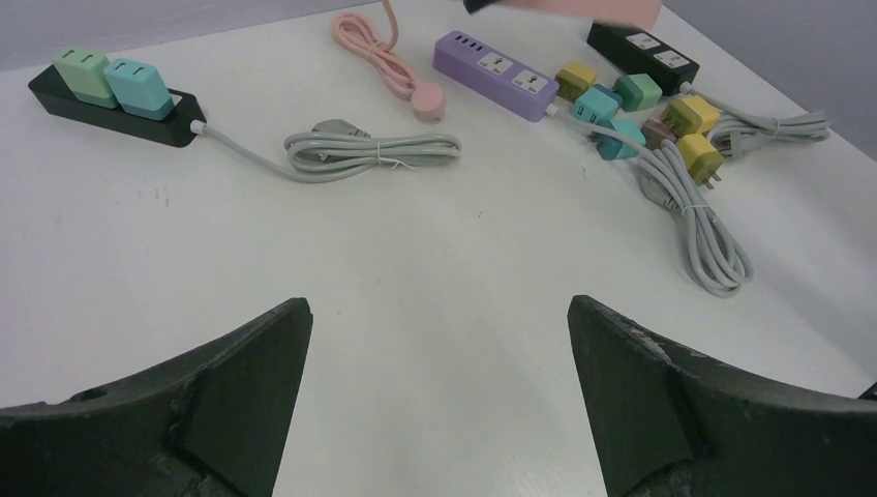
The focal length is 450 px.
<question>For the small yellow plug located at 689,118 to have a smaller x coordinate than the purple power strip located at 466,61, which way must the x-axis increase across the image: left or right?</question>
<answer>left</answer>
<question>If the photo were rotated 360 degrees, which side would the small yellow plug located at 689,118 end up on, left or right?</question>
<answer>right</answer>
